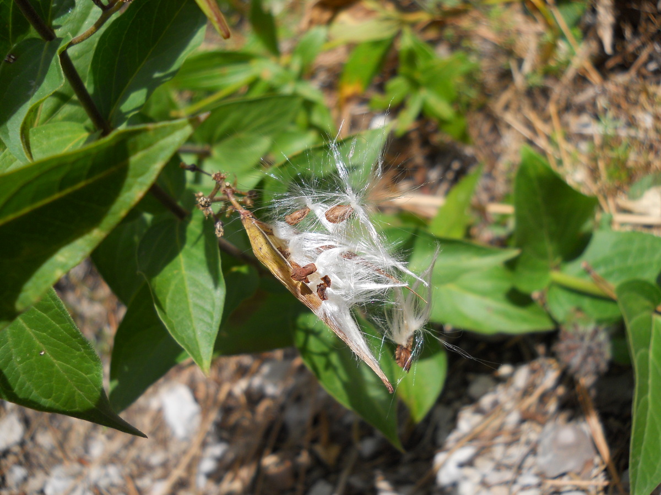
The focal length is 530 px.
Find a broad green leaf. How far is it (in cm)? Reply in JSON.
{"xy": [185, 281], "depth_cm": 14.7}
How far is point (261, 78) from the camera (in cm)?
30.8
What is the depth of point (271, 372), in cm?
29.9
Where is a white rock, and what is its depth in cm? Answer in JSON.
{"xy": [564, 449], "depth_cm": 21.2}
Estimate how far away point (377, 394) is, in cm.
18.7
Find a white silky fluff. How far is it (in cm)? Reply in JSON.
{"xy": [350, 254], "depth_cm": 14.6}
